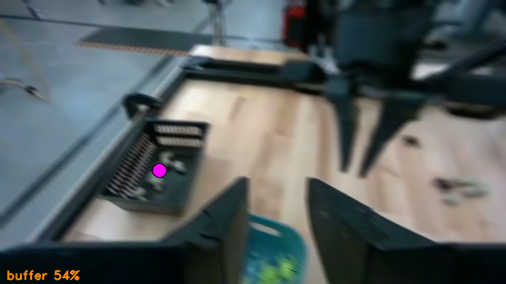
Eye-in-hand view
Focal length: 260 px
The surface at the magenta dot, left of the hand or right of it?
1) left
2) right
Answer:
1
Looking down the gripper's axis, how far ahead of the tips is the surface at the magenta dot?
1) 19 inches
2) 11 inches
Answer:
2
